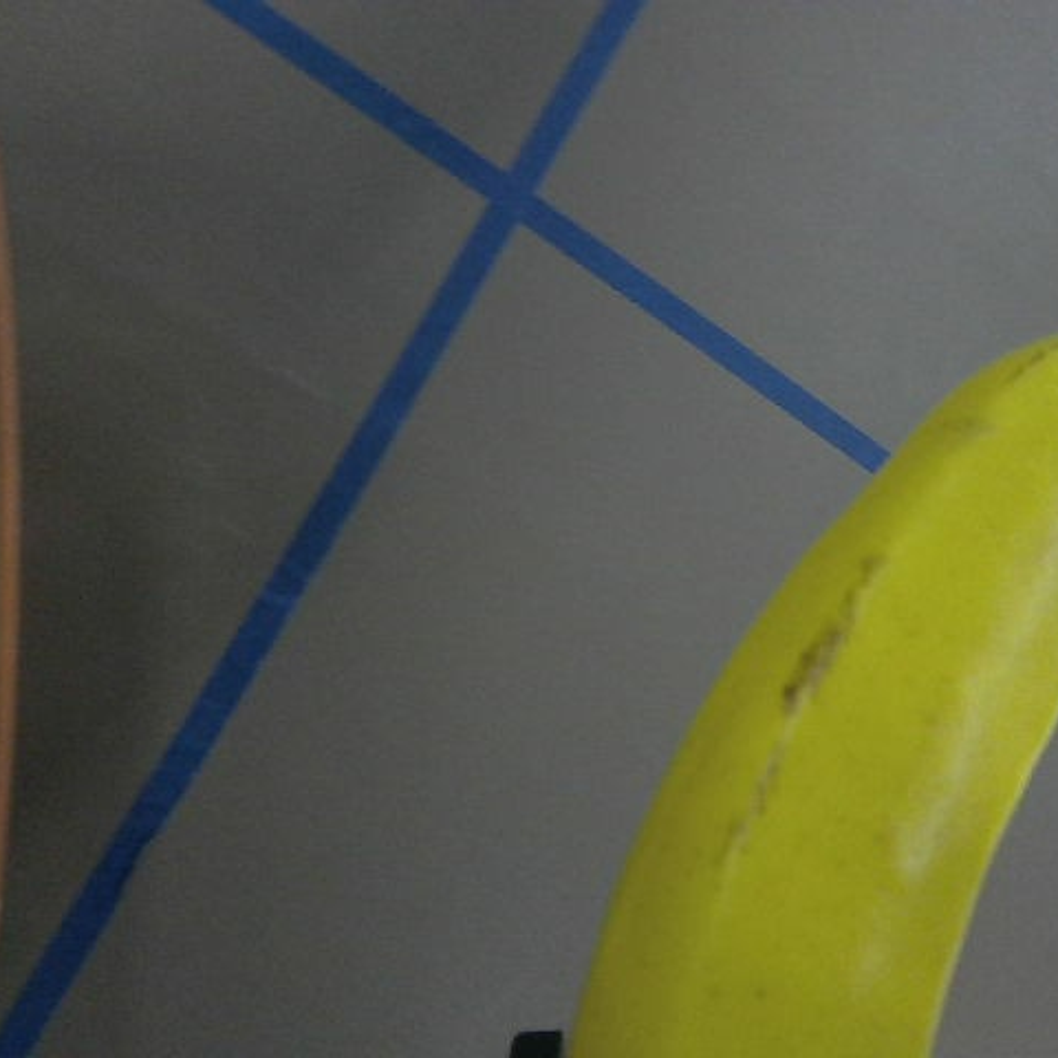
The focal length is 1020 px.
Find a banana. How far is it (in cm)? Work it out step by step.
Location: (838, 794)
Edges: (736, 649), (1029, 777)
Size in pixels = sqrt((1029 - 736)^2 + (777 - 649)^2) = 320 px
Real size ≈ 3.9 cm
Depth = focal length * real size / size in pixels = 1020 * 3.9 / 320 = 12.4 cm
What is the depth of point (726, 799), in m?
0.12
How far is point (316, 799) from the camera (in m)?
0.30
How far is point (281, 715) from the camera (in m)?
0.29
